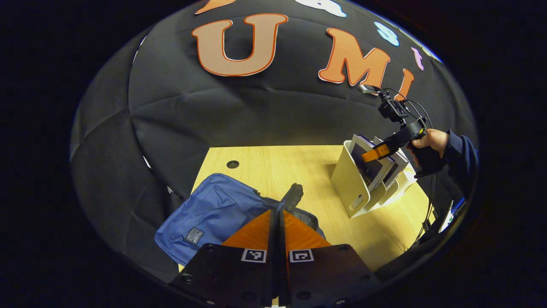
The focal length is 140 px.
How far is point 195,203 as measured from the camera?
28.5cm

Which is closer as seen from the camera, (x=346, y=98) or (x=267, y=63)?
(x=267, y=63)

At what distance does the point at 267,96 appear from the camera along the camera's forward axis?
0.489 m

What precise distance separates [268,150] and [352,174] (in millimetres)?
418

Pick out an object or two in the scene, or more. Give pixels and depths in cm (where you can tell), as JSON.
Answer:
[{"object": "table", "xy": [273, 167], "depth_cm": 57.6}, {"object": "blue schoolbag", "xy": [213, 214], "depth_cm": 27.9}, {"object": "bookshelf", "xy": [348, 182], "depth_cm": 40.1}, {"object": "dark blue sleeve", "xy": [463, 152]}]

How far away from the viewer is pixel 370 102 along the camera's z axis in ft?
1.669

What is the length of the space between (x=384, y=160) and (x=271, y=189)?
14.93 inches

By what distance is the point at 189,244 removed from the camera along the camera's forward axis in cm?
19.8

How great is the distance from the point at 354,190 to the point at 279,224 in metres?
0.357

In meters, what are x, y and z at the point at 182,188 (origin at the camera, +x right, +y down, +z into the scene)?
(-0.591, 0.222, 0.740)

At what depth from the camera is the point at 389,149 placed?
242mm

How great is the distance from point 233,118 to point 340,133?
1.862 feet

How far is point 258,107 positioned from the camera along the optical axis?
1.730 ft

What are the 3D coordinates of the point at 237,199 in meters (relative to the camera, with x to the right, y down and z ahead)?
(-0.089, 0.121, 0.331)

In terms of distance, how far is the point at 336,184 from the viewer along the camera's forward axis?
485mm

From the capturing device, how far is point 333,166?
0.597 m

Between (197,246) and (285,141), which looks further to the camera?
(285,141)

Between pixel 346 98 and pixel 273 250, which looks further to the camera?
pixel 346 98
